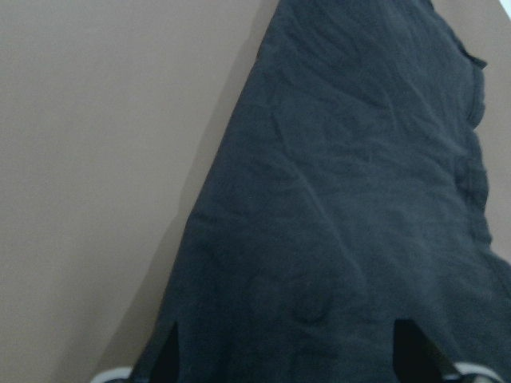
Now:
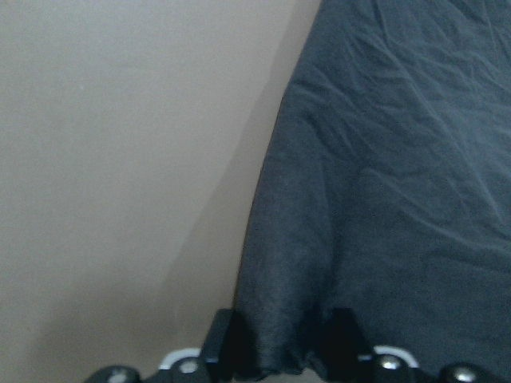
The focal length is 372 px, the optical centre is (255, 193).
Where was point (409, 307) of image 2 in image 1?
out of view
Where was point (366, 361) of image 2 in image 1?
on the gripper
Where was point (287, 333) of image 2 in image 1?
out of view
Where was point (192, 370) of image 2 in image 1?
out of view
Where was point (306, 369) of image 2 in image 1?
out of view
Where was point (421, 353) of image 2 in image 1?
out of view
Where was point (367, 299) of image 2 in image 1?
out of view
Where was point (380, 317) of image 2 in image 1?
out of view
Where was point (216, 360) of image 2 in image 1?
on the gripper
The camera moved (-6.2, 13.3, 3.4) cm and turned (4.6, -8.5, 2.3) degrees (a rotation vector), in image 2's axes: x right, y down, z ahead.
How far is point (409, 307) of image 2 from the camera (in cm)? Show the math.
Match in image 1: out of view, so can't triangulate
Depth by eye ≈ 18.7 cm
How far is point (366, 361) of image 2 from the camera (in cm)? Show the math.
Match in image 1: it moves with the camera, so can't triangulate
Depth by eye ≈ 10.9 cm
